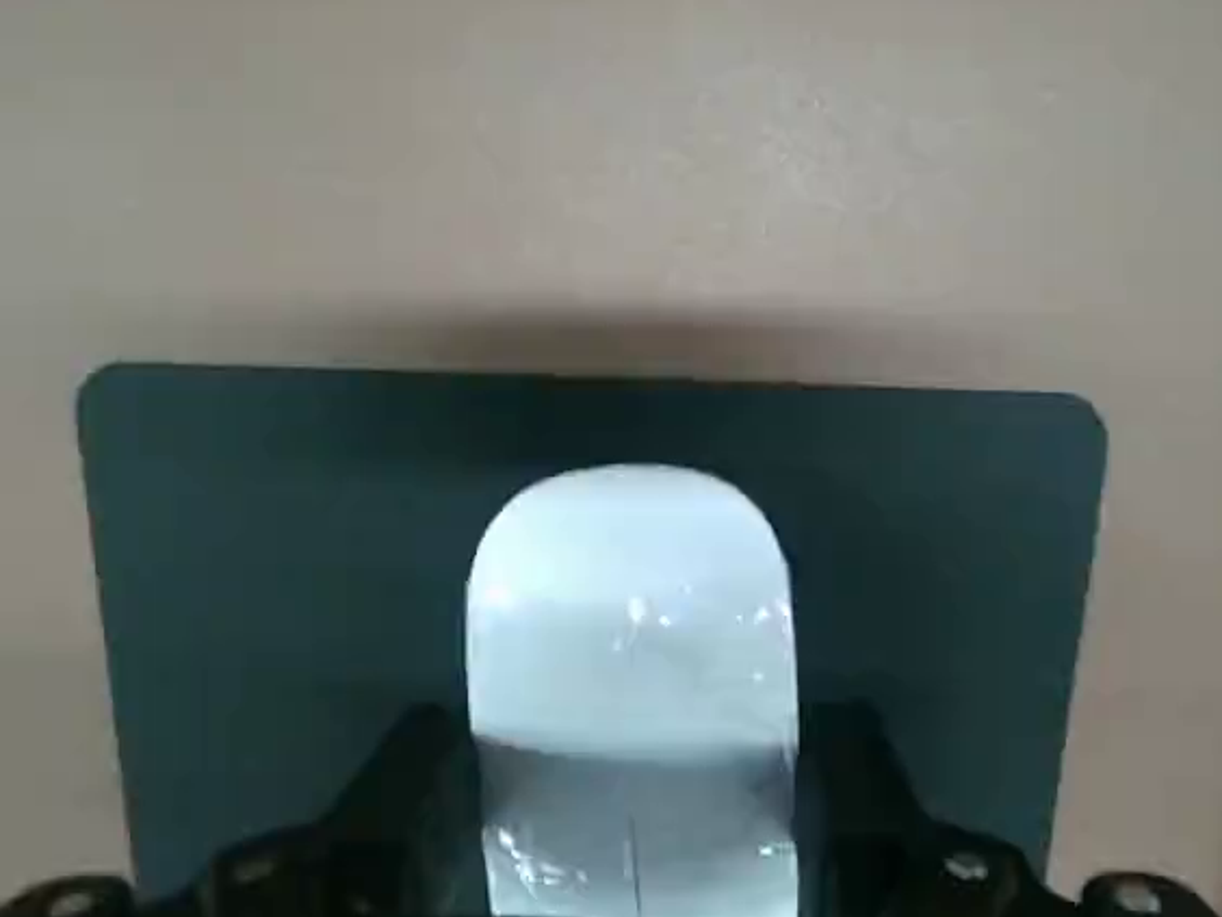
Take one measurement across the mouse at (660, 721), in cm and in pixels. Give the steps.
Actual size ≈ 5.3 cm
Edges: (471, 721), (798, 721)
Size in the image = 798 - 471 = 327 px
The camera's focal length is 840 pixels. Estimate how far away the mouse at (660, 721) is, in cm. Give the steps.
Distance = focal length × actual size / size in the image = 840 × 5.3 / 327 = 13.6 cm
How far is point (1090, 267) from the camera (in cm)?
16.7
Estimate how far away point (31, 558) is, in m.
0.18
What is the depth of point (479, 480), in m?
0.17
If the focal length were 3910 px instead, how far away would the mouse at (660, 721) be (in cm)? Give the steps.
Distance = focal length × actual size / size in the image = 3910 × 5.3 / 327 = 63.4 cm
